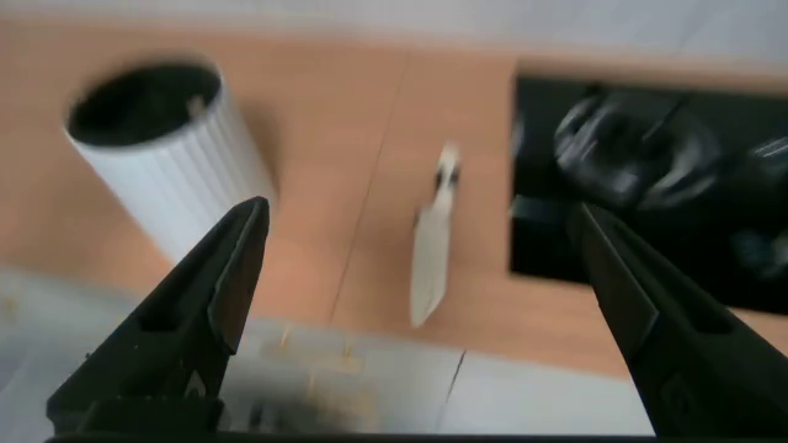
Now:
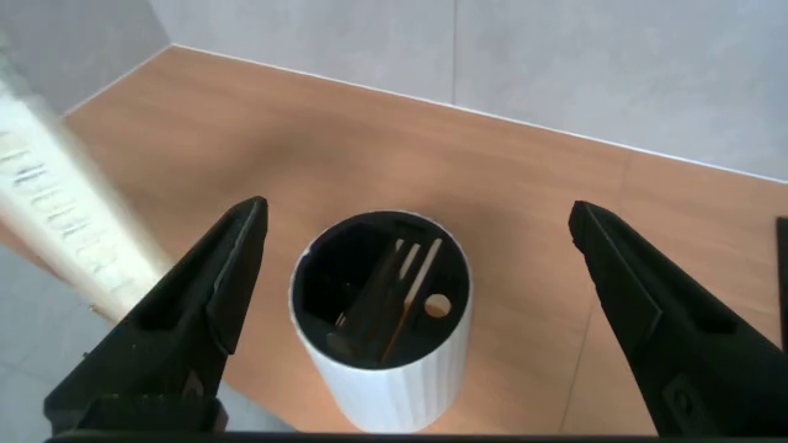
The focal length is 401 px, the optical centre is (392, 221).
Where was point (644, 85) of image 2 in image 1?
out of view
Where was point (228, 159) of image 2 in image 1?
[17, 81]
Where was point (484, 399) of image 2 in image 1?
[288, 220]
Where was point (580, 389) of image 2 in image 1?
[367, 196]
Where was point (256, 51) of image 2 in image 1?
out of view
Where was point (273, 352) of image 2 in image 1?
[90, 232]
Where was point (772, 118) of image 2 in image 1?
out of view
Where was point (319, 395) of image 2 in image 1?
[139, 254]
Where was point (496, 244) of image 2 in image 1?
[299, 106]
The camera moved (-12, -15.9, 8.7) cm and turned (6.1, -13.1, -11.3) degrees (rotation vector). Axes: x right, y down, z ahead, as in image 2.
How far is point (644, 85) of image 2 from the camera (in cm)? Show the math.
Same point in image 1: out of view, so can't triangulate
Estimated depth ~ 55.3 cm
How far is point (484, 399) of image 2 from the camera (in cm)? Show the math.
Same point in image 1: (288, 220)
Lens distortion: small
Without the rotation = (288, 220) rotated by (-6.1, 13.1, 11.3) degrees = (379, 251)
Parallax in y = 251 - 399 = -148 px
Pixels from centre = 251 - 221 = 30 px
Depth = (focal length * move down - pixels from centre * move ahead) / parallax = (401 * (-15.9) - 30 * 8.7) / (-148) = (-6375.9 - 261) / (-148) = -6636.9 / (-148) = 44.8 cm
